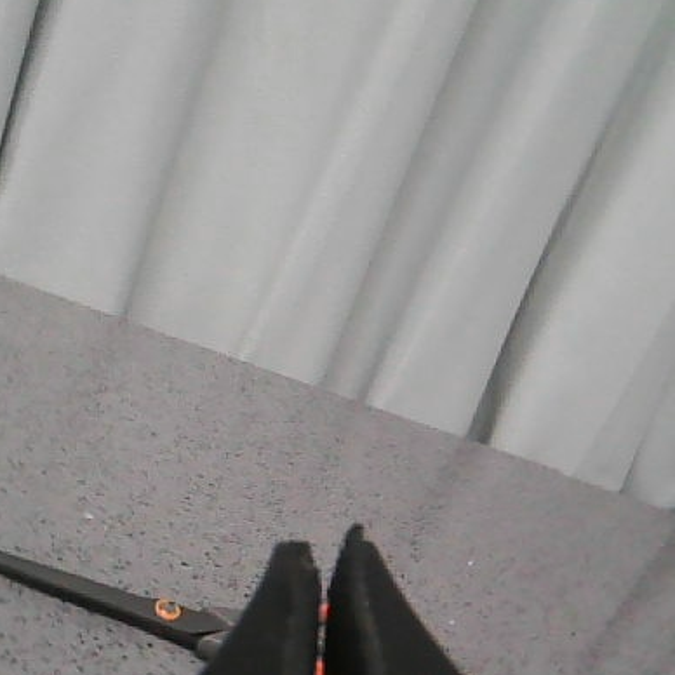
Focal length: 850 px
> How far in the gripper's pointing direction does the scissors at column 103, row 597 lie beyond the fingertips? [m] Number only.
0.19
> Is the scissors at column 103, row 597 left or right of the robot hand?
left
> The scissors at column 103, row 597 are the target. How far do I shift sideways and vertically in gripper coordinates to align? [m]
0.09 to the left, 0.14 down
